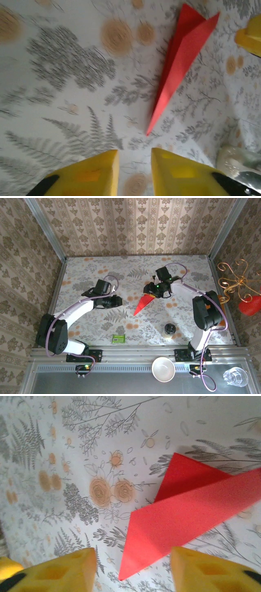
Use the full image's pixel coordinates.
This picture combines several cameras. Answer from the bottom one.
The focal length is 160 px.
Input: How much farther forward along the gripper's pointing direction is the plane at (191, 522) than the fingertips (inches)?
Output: The plane at (191, 522): 1.6 in.
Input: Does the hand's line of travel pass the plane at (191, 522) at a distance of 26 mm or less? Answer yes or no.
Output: no
